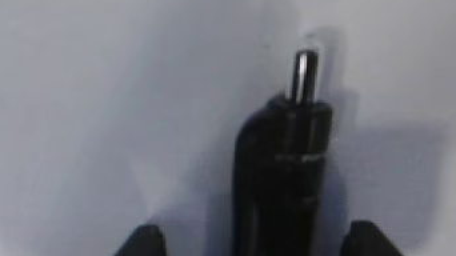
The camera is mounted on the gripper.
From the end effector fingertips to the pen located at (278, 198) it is 0.6 in.
